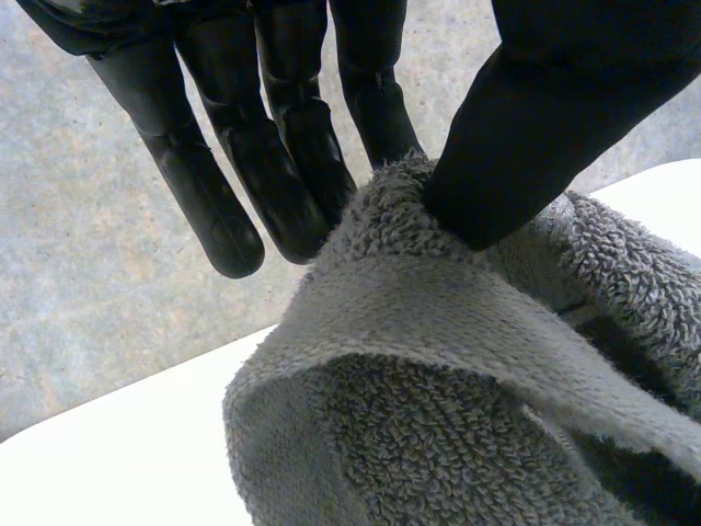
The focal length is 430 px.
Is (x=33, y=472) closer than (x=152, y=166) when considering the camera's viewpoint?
Yes

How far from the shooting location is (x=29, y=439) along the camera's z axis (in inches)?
20.86

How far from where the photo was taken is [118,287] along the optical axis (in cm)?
57.6

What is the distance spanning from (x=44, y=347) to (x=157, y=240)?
201 millimetres

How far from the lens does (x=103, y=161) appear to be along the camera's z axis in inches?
21.53

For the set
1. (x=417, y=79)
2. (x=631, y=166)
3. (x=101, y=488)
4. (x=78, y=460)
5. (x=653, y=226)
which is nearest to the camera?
(x=101, y=488)

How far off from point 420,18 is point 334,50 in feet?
0.483

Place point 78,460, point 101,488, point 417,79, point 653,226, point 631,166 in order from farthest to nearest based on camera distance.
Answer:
point 631,166, point 417,79, point 653,226, point 78,460, point 101,488

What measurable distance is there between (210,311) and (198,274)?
0.057 m

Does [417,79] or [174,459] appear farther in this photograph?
[417,79]

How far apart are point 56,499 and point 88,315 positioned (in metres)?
0.254

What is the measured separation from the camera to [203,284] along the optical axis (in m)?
0.609

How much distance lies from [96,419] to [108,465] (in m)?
0.145

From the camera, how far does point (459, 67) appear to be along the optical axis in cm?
67.5

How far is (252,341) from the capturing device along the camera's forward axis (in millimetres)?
610

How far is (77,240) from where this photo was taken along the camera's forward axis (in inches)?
21.73

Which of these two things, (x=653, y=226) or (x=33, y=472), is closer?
(x=33, y=472)

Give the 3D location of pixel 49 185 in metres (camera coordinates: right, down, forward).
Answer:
(-0.378, -0.101, 0.533)

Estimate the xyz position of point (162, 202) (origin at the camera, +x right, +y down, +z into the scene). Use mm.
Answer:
(-254, -87, 576)

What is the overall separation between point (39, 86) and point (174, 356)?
0.381 metres

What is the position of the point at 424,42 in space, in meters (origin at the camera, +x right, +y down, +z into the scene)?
(0.111, -0.342, 0.651)

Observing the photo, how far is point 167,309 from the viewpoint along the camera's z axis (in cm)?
59.9

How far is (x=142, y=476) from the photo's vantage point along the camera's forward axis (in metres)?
0.367
